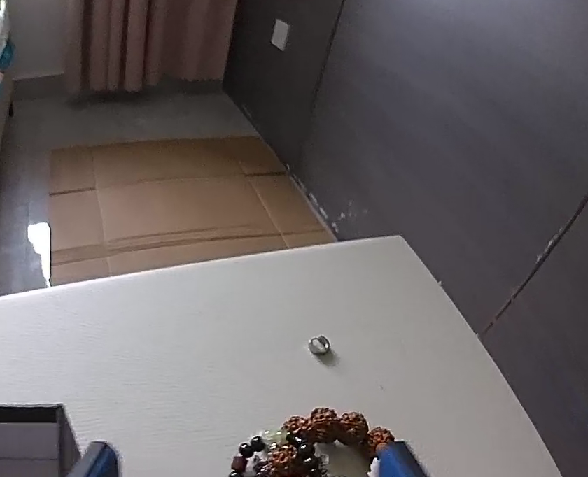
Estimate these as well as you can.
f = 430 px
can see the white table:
true
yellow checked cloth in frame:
false
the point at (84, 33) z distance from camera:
1.230m
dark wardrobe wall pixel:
(488, 91)
